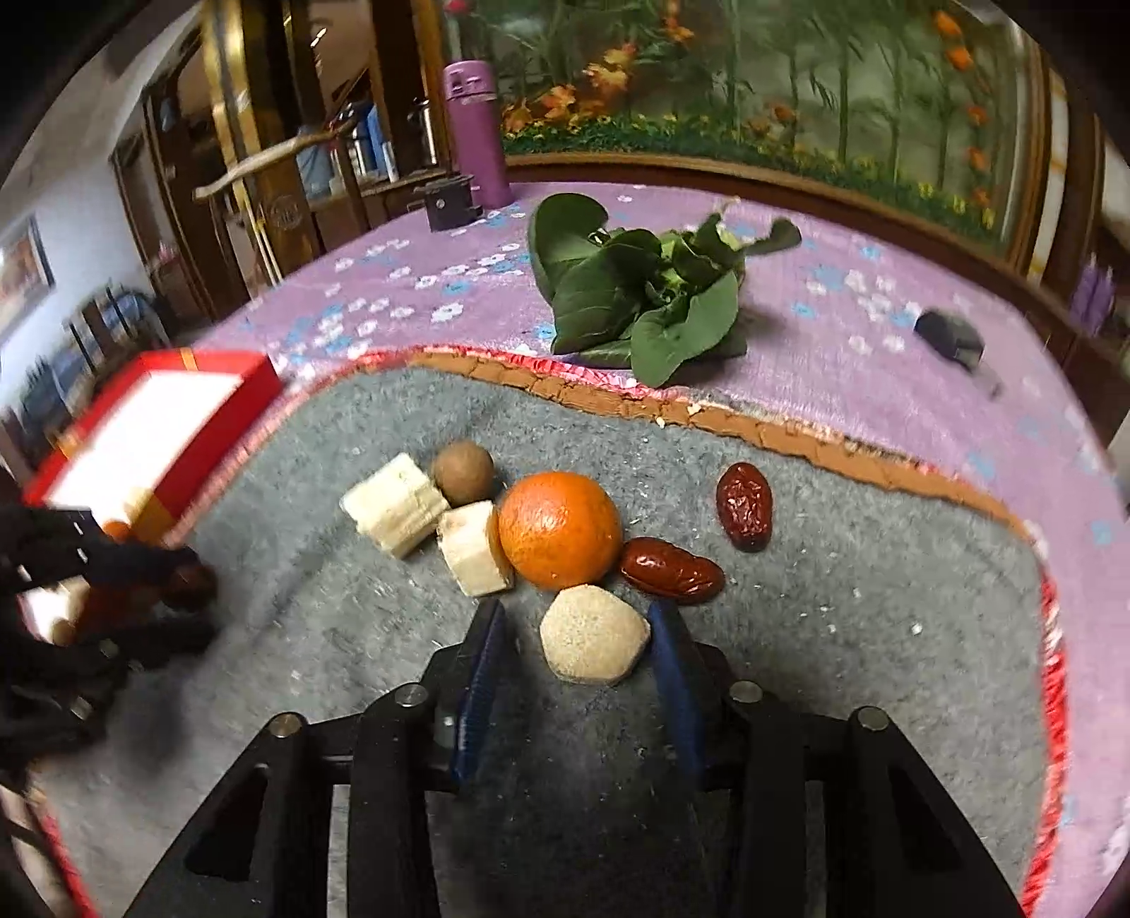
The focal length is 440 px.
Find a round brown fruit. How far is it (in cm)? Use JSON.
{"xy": [460, 469], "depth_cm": 14.4}
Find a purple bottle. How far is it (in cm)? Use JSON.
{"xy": [484, 147], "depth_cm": 41.3}
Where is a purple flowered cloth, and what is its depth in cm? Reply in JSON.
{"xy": [833, 307], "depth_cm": 25.7}
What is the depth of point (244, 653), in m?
0.12
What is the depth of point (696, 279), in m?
0.18
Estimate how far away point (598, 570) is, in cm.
11.8
